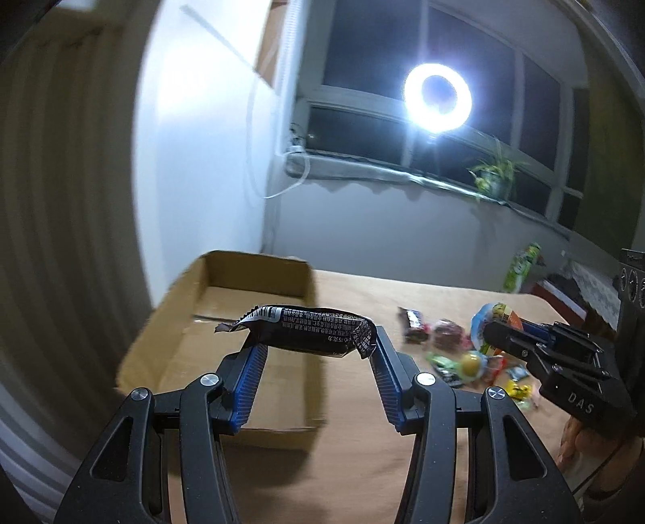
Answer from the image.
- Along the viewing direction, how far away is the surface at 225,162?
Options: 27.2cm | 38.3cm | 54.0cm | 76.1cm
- 38.3cm
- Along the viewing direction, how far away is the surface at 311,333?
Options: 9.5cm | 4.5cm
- 9.5cm
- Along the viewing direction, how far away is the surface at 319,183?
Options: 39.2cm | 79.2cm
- 79.2cm
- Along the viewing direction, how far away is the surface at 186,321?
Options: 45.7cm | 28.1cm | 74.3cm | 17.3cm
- 28.1cm
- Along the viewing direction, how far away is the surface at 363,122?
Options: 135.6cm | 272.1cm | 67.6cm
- 135.6cm
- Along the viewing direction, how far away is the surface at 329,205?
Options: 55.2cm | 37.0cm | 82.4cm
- 82.4cm
